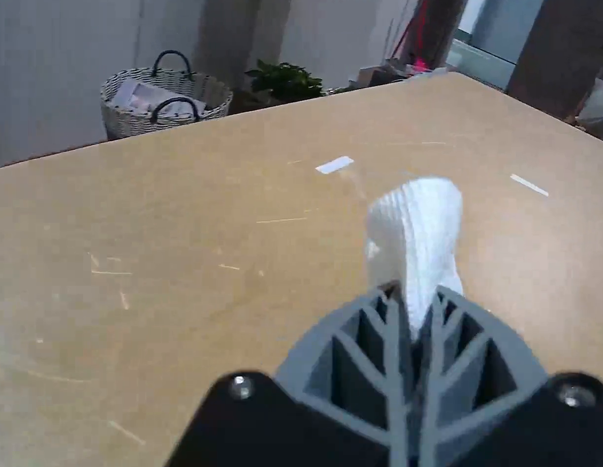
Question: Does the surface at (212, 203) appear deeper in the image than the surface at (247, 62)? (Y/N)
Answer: N

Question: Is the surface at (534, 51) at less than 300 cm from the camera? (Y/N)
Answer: N

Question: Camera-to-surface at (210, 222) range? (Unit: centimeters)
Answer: 30.2 cm

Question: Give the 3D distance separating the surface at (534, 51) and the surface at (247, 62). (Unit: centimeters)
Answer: 289.2 cm

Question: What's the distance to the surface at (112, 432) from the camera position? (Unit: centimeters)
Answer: 18.8 cm

